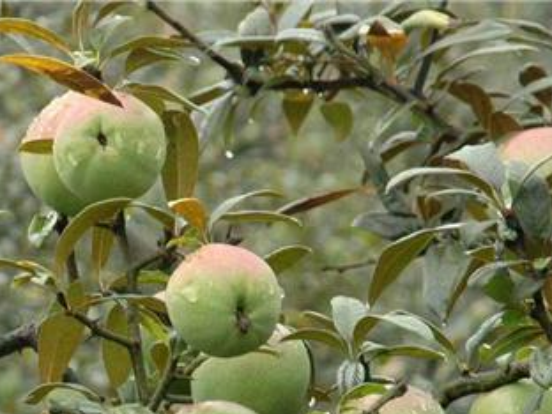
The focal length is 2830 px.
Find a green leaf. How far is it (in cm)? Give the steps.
Position in the image: (62, 75)
Endpoints: (0, 55), (119, 99)
Span in the image = sqrt((119 - 0)**2 + (99 - 55)**2) = 127 px
Actual span ~ 6.6 cm
Distance = focal length * actual span / span in the image = 2830 * 6.6 / 127 = 147.1 cm
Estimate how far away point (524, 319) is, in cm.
149.4
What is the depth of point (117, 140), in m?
1.480
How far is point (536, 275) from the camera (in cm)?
142.7
